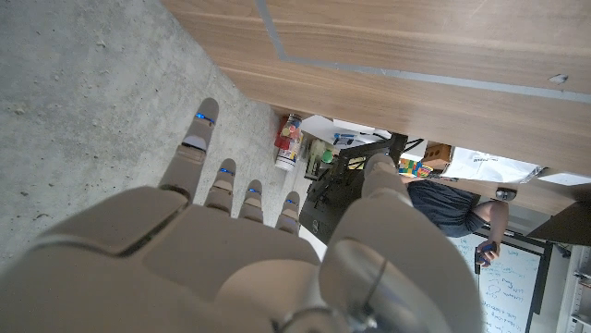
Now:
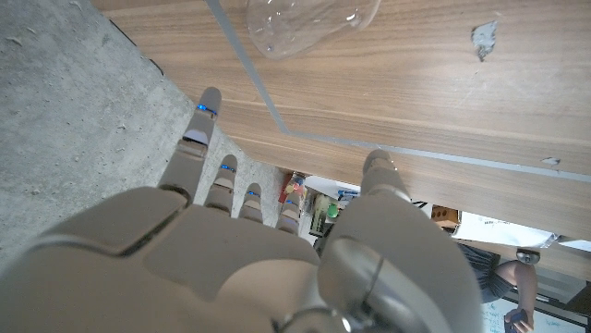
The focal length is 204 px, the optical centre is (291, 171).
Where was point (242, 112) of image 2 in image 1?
[235, 33]
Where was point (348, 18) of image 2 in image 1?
out of view
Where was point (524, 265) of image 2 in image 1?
[500, 204]
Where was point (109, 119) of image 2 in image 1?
[85, 33]
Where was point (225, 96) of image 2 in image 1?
[216, 12]
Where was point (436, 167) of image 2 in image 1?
[439, 95]
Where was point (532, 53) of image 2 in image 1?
out of view
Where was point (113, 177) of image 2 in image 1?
[101, 103]
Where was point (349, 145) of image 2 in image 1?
[352, 72]
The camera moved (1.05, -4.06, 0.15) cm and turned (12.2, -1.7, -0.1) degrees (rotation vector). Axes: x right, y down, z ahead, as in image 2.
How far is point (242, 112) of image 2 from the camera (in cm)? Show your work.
Match in image 1: (235, 33)
Lens distortion: small, but non-square pixels can throw off triangulation
Estimated depth ≈ 45.0 cm
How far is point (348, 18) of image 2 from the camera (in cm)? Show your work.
Match in image 1: out of view, so can't triangulate
Estimated depth ≈ 19.0 cm
